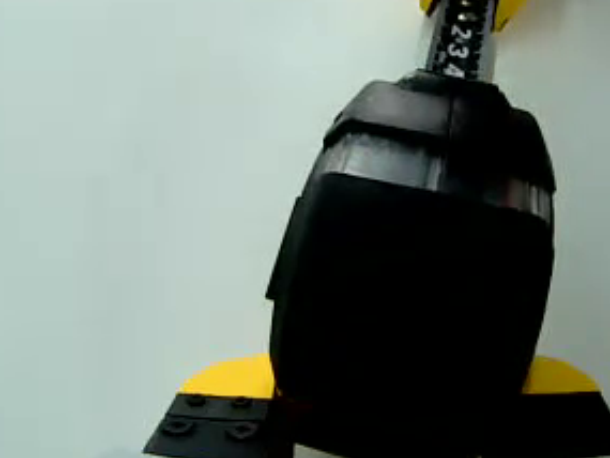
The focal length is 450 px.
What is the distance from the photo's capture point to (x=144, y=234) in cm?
17.1

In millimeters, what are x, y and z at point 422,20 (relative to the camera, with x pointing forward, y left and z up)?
(184, -51, 94)

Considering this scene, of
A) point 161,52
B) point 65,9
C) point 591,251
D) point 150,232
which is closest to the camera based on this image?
point 591,251

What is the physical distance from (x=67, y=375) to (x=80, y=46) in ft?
0.528

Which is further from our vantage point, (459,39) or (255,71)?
(255,71)

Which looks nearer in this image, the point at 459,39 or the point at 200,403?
the point at 200,403

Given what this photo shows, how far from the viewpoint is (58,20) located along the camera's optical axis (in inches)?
8.60

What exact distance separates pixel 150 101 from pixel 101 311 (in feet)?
0.301

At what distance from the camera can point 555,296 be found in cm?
14.3

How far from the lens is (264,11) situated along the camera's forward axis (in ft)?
0.645

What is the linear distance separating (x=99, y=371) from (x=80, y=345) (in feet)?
0.043

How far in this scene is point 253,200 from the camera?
0.169m

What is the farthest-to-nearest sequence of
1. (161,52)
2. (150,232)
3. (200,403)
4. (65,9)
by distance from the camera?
(65,9), (161,52), (150,232), (200,403)

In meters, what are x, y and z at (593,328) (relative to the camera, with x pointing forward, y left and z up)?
(0.137, -0.101, -0.041)

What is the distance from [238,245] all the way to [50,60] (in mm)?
155

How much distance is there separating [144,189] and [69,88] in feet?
0.256

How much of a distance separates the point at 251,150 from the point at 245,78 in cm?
3.6

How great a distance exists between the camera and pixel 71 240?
17.4 centimetres

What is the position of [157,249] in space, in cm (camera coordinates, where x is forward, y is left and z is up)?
(16.8, 5.7, -0.9)

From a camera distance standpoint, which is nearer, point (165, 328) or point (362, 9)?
point (165, 328)

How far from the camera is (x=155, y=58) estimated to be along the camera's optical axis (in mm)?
196

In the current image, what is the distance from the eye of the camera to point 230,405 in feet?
0.301

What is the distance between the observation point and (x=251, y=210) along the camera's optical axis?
0.168 meters
